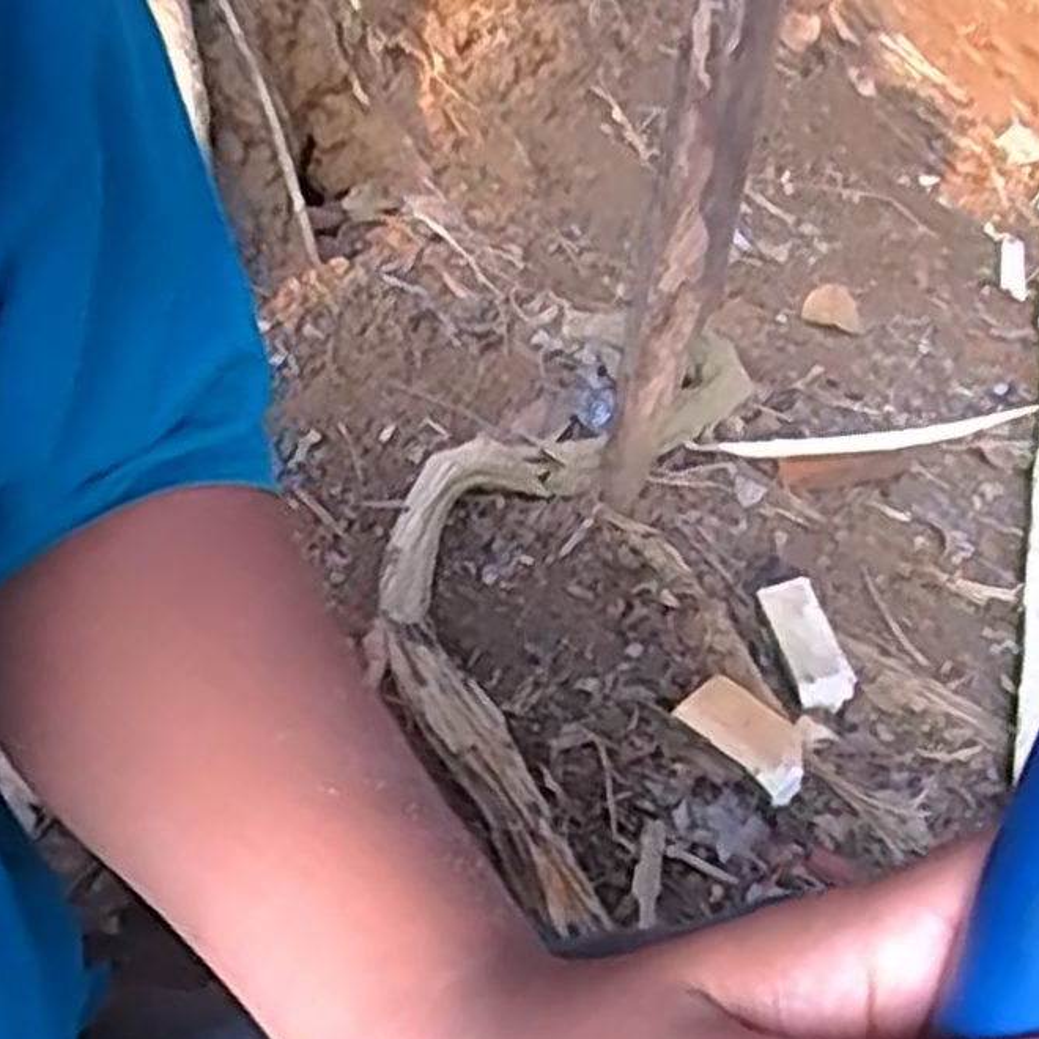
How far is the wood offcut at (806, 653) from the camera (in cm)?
81.6
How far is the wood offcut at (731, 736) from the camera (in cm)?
72.8
